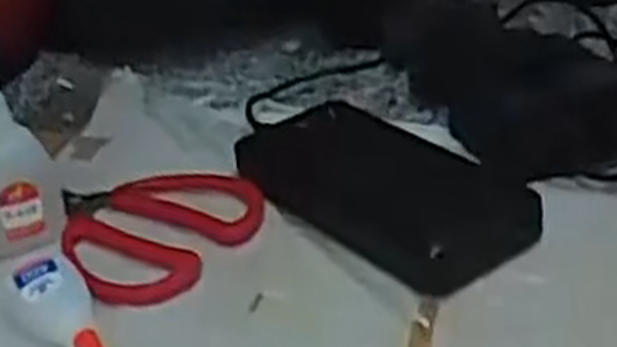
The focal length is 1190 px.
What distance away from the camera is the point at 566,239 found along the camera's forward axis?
55.4 centimetres

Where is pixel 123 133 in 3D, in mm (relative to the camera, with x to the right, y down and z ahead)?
(-110, -24, 708)

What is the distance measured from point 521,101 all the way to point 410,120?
3.51 inches

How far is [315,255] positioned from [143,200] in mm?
108

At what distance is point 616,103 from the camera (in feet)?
2.062

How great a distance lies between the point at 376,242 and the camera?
550 mm

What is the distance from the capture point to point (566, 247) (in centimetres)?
54.7

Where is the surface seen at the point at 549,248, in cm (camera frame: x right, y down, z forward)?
(11.0, 3.4, 54.3)

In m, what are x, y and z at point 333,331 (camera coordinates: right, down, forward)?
(0.011, 0.068, 0.516)

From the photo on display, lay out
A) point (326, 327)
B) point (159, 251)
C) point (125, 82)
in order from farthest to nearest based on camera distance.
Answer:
point (125, 82) → point (159, 251) → point (326, 327)

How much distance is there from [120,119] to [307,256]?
0.674 ft

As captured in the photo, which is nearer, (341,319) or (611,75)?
(341,319)

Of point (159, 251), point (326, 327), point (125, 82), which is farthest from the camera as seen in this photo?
point (125, 82)

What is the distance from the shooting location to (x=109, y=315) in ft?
1.778

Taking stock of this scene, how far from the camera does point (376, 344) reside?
1.660 feet

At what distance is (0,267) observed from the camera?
0.589m

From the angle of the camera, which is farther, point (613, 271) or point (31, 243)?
point (31, 243)

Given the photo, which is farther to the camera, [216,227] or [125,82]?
[125,82]

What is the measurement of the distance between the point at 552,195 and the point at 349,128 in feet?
0.364

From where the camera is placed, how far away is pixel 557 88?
628 mm

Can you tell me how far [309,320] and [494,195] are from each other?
109mm

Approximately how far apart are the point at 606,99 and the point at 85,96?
322 mm

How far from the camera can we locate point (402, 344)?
502 mm
